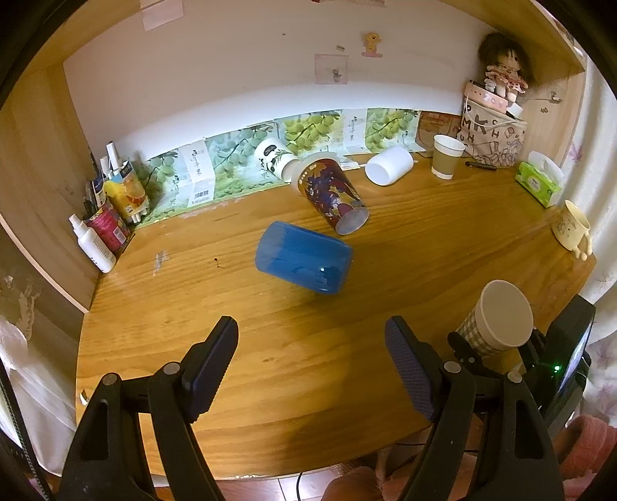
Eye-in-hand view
Measured point to point, the cartoon-printed cup at (318,178) and the blue cup at (311,259) are 0.138m apart.
Between the cartoon-printed cup at (318,178) and the blue cup at (311,259), the one lying at greater depth is the cartoon-printed cup.
From the image, the width of the cartoon-printed cup at (318,178) is estimated at 0.063m.
